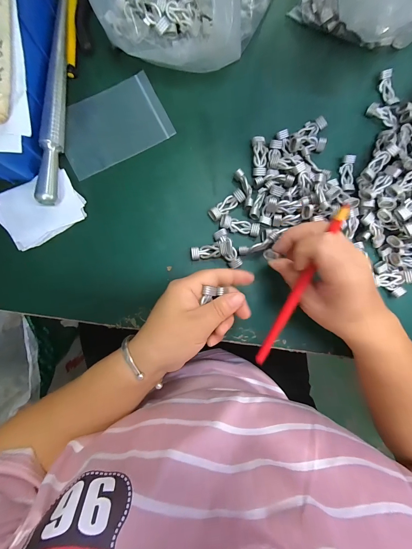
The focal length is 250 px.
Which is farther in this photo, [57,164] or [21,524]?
[57,164]

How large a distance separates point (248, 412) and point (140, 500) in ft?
0.398

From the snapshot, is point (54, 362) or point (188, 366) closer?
point (188, 366)

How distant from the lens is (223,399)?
26.0 centimetres

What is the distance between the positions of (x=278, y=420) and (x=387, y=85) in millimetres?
408

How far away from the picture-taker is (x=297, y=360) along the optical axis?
43.0cm

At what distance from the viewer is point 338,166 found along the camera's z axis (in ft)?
0.984

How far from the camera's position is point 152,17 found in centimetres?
23.9

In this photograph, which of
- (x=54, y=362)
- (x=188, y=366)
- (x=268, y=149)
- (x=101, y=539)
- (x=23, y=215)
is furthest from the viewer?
(x=54, y=362)

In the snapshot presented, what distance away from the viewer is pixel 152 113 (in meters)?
0.286

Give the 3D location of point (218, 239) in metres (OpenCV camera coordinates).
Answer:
(0.014, -0.039, 0.279)

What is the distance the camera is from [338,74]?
30.8cm

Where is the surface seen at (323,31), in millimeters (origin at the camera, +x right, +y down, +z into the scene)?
(144, -299, 307)

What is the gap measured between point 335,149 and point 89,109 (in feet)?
0.959

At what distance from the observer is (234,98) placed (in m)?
0.295

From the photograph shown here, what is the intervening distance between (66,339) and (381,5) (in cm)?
64.4

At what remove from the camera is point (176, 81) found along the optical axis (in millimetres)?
290

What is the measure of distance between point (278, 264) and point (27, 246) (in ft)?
0.860

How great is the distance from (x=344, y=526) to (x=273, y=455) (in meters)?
0.062

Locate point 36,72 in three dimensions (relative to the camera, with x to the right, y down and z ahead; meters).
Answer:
(-0.173, -0.206, 0.254)

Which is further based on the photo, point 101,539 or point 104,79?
point 104,79

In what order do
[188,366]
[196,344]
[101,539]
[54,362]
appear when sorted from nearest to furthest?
[101,539]
[196,344]
[188,366]
[54,362]

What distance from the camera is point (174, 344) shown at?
21.2 cm
